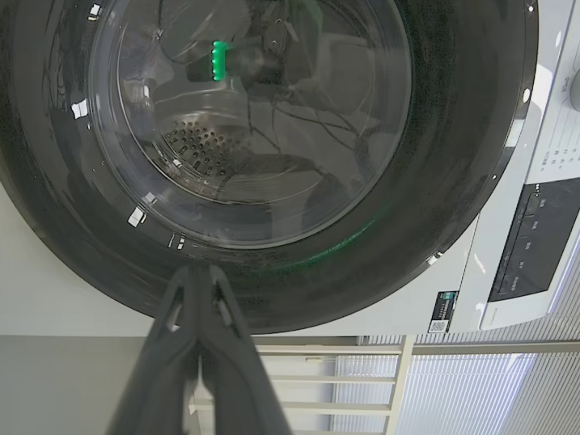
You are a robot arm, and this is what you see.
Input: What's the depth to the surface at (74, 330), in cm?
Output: Approximately 45.1 cm.
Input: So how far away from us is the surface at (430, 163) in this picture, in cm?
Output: Approximately 35.4 cm.
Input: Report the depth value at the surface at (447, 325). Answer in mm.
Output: Approximately 489 mm.
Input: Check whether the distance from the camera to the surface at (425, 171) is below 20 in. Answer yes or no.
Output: Yes.
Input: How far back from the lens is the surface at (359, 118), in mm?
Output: Approximately 363 mm.
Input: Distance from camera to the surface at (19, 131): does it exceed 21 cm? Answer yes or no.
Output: Yes.
